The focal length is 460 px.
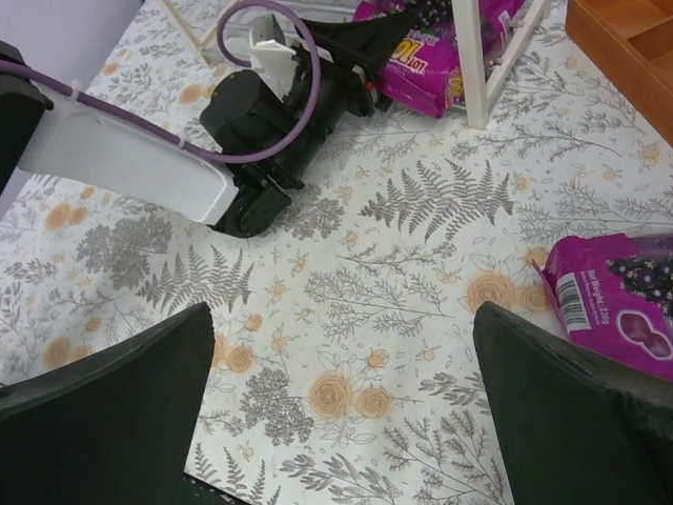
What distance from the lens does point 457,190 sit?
46.5 cm

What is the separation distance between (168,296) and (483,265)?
13.81 inches

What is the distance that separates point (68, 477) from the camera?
7.3 cm

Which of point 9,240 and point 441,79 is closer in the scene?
point 441,79

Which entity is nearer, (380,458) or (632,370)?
(632,370)

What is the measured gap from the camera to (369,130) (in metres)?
0.540

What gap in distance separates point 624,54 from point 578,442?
46.9 cm

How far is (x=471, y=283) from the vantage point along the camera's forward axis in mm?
418

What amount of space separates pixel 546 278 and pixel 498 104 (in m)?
0.227

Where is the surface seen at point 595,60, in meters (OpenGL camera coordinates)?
(0.275, 0.203, -0.474)

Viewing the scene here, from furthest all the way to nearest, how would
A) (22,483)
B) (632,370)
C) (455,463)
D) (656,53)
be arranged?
(656,53)
(455,463)
(632,370)
(22,483)

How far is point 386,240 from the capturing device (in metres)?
0.467

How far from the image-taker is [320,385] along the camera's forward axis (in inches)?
16.65

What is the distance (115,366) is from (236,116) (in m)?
0.343

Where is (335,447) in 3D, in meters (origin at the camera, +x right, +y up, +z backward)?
(0.000, -0.170, -0.393)

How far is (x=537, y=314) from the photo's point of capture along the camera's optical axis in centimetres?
38.6

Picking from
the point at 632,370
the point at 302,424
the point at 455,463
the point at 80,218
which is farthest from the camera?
the point at 80,218

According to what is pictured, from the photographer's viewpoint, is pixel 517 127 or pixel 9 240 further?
pixel 9 240

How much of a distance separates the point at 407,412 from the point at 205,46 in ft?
1.978

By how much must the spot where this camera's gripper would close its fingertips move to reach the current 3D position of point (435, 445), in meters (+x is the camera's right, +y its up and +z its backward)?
(0.079, -0.138, -0.218)

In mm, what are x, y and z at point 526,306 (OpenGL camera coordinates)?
(166, -47, -392)

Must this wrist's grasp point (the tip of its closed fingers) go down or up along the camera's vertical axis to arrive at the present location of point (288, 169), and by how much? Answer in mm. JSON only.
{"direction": "up", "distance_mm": 103}

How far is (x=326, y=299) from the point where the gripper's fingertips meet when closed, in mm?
313

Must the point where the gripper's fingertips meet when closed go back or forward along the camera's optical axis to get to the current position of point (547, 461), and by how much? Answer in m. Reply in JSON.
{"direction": "back", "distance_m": 0.055}

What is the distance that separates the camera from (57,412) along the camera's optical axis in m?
0.070

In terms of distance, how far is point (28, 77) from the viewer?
0.999ft

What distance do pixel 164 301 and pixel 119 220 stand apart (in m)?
0.162
